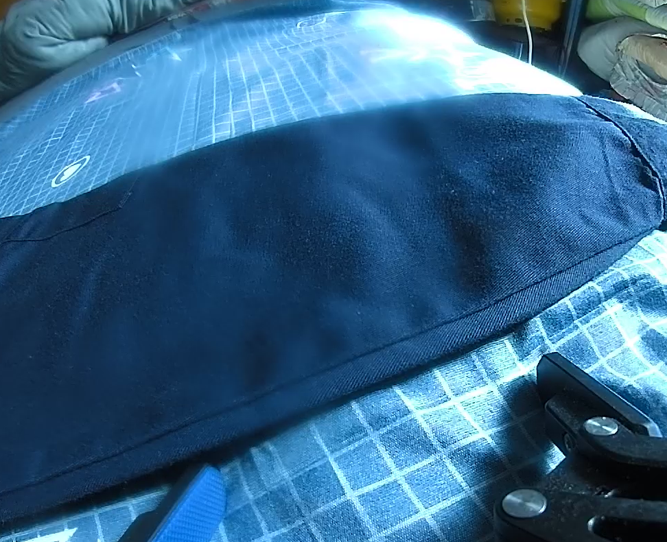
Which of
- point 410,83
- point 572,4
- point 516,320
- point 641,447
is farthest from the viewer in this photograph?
point 572,4

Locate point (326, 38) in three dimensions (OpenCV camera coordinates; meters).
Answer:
(-0.020, -0.279, 0.450)

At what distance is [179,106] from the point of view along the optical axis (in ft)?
1.158

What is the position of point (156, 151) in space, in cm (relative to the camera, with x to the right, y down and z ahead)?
(-13.3, -9.2, 28.7)

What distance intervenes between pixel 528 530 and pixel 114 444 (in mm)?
115

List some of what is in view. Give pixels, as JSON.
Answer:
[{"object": "rolled grey duvet", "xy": [121, 8]}, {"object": "dark navy garment", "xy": [285, 296]}]

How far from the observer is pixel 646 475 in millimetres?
55

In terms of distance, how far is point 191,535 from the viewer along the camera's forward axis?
3.40 inches

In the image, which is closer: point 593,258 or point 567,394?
point 567,394

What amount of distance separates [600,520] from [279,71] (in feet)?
1.341

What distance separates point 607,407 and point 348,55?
0.389m

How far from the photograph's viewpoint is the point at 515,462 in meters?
0.098

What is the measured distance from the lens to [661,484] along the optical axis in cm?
5.2

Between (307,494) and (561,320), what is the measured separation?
0.100 m

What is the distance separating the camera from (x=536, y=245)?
0.456 feet

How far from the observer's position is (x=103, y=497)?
0.366 ft

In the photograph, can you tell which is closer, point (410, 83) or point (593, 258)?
point (593, 258)

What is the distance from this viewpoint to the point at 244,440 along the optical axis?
0.376ft
